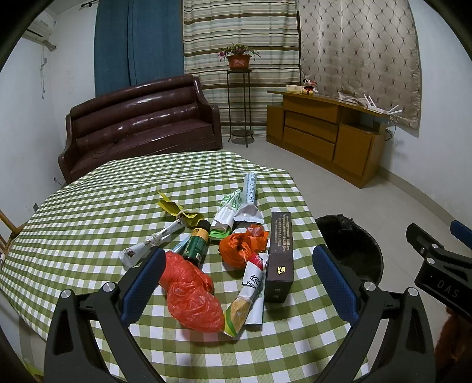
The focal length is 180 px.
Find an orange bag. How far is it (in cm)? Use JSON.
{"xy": [243, 246], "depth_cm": 19.3}
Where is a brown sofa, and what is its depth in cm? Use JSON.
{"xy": [142, 124], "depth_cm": 177.0}
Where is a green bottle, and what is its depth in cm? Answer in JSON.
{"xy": [196, 243], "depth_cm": 20.7}
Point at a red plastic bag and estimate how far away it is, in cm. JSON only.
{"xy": [192, 298], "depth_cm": 13.3}
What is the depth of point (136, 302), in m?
0.065
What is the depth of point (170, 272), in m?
0.155
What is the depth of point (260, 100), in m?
2.083
